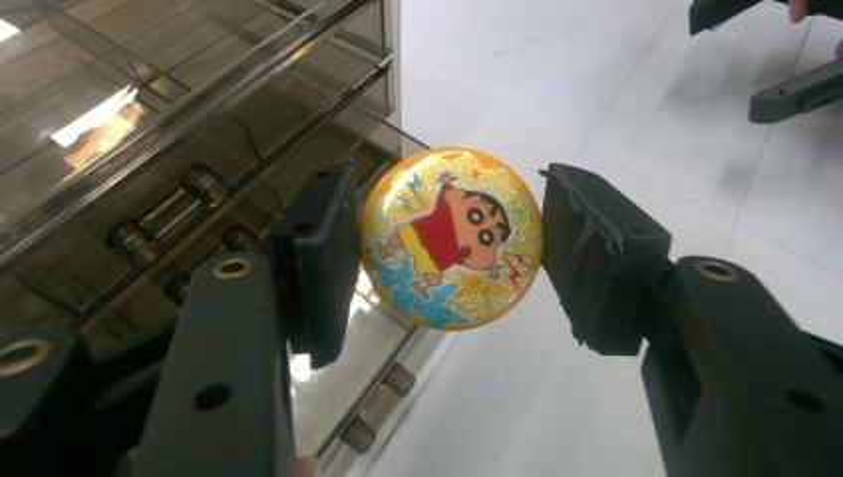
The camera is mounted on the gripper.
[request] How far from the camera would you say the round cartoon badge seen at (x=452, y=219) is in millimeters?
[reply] 98 millimeters.
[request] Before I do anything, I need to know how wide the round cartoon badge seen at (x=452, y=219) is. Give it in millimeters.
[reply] 43 millimeters.
